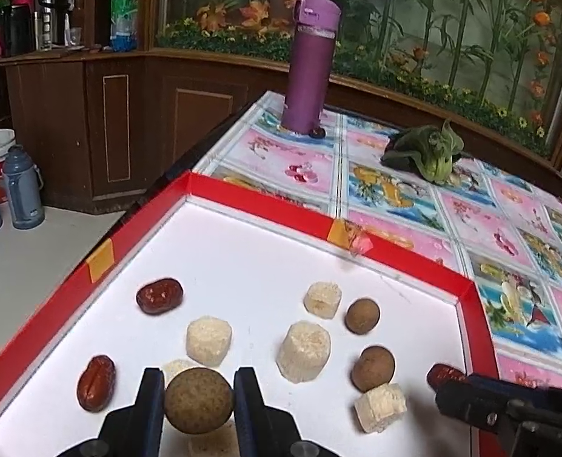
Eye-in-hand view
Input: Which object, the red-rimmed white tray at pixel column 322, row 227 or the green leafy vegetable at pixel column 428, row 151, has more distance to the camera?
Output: green leafy vegetable
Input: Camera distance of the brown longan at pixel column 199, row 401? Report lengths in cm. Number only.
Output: 9.5
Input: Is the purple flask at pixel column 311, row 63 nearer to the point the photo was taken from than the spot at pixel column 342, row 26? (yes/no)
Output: Yes.
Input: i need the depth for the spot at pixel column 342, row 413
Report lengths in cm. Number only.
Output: 17.7
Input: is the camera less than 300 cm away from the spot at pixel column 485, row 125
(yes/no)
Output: Yes.
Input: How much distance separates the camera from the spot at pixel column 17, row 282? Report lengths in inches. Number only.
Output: 42.6
